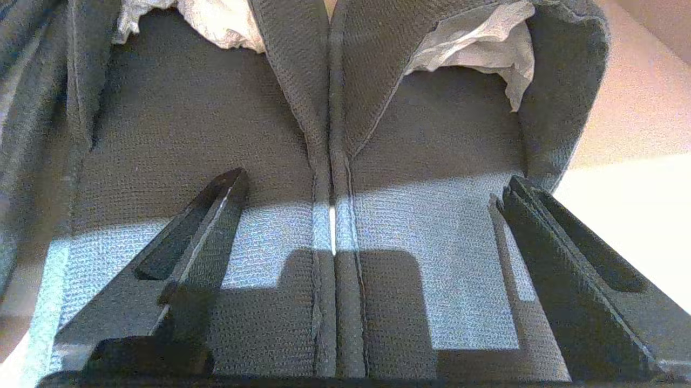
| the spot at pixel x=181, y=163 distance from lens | 0.131 m |
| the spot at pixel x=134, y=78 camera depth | 0.153 m |
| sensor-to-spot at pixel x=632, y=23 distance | 0.311 m |
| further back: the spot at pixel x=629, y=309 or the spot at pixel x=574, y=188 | The spot at pixel x=574, y=188 |
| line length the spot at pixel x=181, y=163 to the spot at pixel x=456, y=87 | 0.126 m |
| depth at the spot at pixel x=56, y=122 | 0.135 m |
